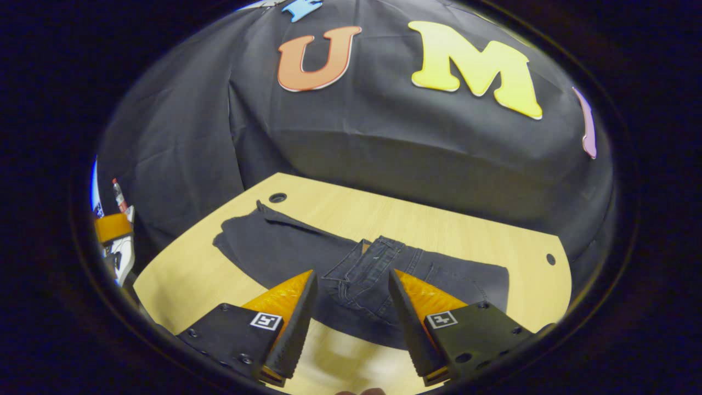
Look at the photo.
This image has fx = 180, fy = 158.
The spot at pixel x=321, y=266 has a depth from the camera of 258 mm.
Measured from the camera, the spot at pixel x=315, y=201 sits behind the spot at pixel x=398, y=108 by 100 mm.
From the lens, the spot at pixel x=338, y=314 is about 189 mm away.
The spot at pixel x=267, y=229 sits 330 mm from the camera.
